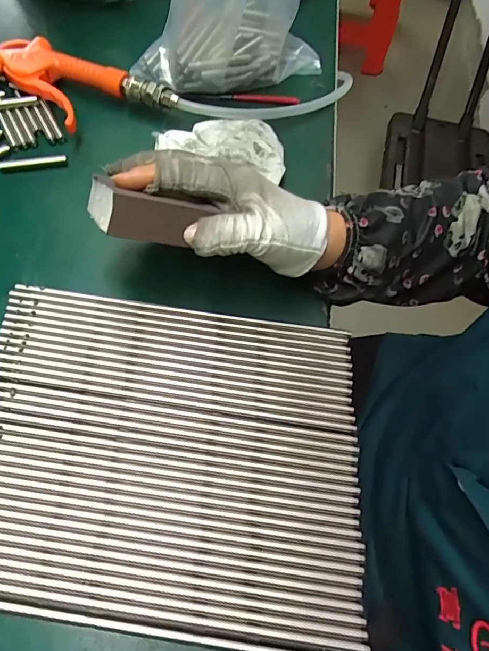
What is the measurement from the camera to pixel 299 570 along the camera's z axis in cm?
26.4

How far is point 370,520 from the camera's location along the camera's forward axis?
0.39 m

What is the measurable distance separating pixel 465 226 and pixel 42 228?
1.075ft

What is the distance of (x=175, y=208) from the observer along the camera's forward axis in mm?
230

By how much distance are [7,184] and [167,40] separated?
0.657ft

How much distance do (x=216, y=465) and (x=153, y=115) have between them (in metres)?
0.31

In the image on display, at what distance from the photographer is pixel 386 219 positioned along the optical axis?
0.29 meters

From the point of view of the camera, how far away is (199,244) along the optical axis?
9.21 inches

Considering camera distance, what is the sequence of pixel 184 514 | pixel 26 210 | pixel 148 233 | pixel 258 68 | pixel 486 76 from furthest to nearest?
pixel 486 76 > pixel 258 68 > pixel 26 210 > pixel 184 514 > pixel 148 233

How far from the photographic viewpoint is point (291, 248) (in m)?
0.26

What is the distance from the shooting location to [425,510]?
28.4 centimetres

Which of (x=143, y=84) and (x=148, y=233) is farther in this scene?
(x=143, y=84)

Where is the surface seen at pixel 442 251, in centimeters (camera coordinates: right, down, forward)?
(14.6, -5.7, 32.1)

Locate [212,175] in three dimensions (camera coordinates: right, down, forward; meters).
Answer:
(-0.020, -0.090, 0.242)

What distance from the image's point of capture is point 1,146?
34.2 centimetres

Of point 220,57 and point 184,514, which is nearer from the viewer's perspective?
point 184,514

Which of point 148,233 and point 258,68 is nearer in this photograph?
point 148,233

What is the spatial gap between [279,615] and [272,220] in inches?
8.78

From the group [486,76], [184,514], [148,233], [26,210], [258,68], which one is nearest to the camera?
[148,233]

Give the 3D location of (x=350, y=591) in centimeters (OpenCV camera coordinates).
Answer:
(5.9, 15.0, 26.3)

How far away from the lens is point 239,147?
33.5 centimetres

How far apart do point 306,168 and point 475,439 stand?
0.788 ft

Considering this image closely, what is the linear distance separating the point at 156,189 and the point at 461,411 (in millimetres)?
225
